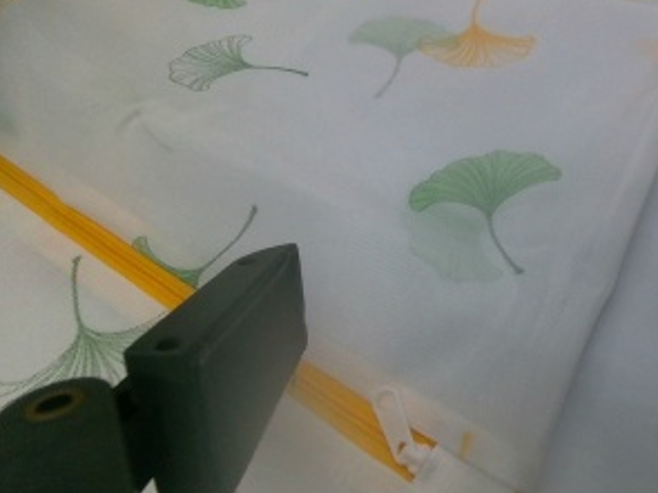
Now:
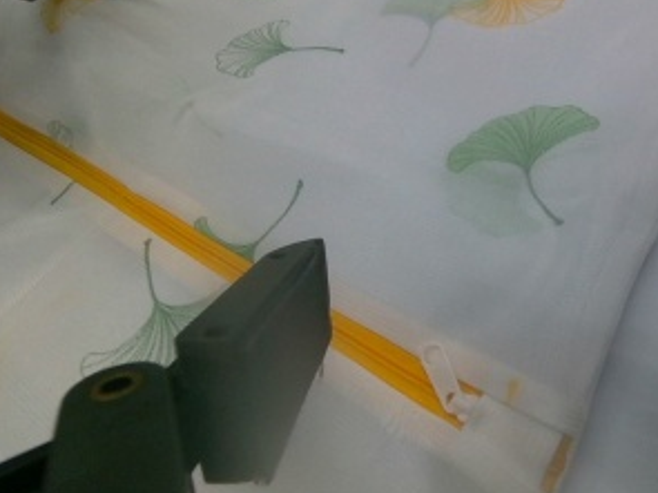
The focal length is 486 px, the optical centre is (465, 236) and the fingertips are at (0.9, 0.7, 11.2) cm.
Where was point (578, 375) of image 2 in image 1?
[533, 431]
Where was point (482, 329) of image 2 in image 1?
[438, 377]
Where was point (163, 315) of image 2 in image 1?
[89, 342]
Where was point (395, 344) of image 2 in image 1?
[348, 388]
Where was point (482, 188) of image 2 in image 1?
[444, 230]
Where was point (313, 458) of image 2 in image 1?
out of view
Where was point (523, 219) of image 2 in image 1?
[483, 265]
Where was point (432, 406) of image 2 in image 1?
[382, 456]
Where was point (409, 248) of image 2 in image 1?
[366, 287]
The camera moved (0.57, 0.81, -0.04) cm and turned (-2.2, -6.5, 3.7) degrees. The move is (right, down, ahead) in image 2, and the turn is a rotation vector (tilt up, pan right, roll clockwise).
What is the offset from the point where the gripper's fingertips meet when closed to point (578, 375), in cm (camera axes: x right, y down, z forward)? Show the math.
In image 1: (533, 431)
Lens distortion: small
Without the rotation = (533, 431) rotated by (2.2, 6.5, -3.7) degrees = (601, 407)
Parallax in y = 407 − 375 = 32 px
Pixels from centre = 407 − 236 = 171 px
Depth = (focal length × move down − pixels from centre × move ahead) ÷ parallax = (486 × 0.81 − 171 × (-0.04)) ÷ 32 = (393.66 − (-6.84)) ÷ 32 = 400.5 ÷ 32 = 12.5 cm
Right of the camera = (x − centre x) × depth ÷ focal length = (578 − 465) × 12.5 ÷ 486 = 2.9 cm
Down from the camera = (y − centre y) × depth ÷ focal length = (375 − 236) × 12.5 ÷ 486 = 3.6 cm
From the fingertips = (right, down, depth) − fingertips = (2.9, 3.6, 12.5) − (0.9, 0.7, 11.2) = (2.0, 2.9, 1.3) cm
Between the fingers? no
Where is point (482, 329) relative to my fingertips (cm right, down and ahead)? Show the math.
In image 1: (438, 377)
Lens distortion: small
Without the rotation = (438, 377) rotated by (2.2, 6.5, -3.7) degrees = (502, 357)
Parallax in y = 357 − 329 = 28 px
Pixels from centre = 357 − 236 = 121 px
Depth = (focal length × move down − pixels from centre × move ahead) ÷ parallax = (486 × 0.81 − 121 × (-0.04)) ÷ 28 = (393.66 − (-4.84)) ÷ 28 = 398.5 ÷ 28 = 14.2 cm
Right of the camera = (x − centre x) × depth ÷ focal length = (482 − 465) × 14.2 ÷ 486 = 0.5 cm
Down from the camera = (y − centre y) × depth ÷ focal length = (329 − 236) × 14.2 ÷ 486 = 2.7 cm
From the fingertips = (right, down, depth) − fingertips = (0.5, 2.7, 14.2) − (0.9, 0.7, 11.2) = (-0.4, 2.0, 3.0) cm
Between the fingers? no
